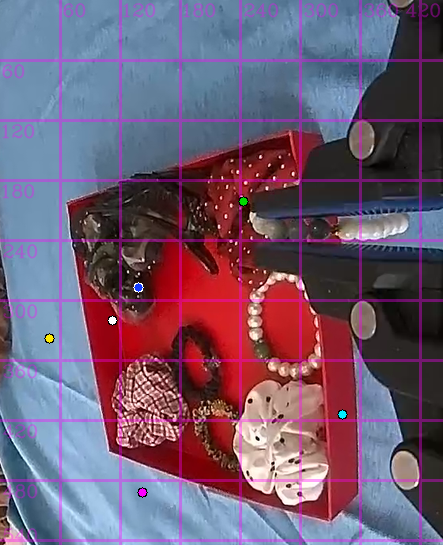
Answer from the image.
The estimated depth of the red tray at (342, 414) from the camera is 0.28 m.
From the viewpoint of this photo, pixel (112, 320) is 0.43 m away.
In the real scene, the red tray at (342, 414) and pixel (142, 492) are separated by 0.28 m, point to point.
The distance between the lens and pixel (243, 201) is 0.27 m.
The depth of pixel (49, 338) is 0.54 m.
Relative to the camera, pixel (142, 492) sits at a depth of 0.46 m.
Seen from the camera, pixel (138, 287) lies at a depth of 0.37 m.
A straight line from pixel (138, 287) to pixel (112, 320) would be 0.08 m long.
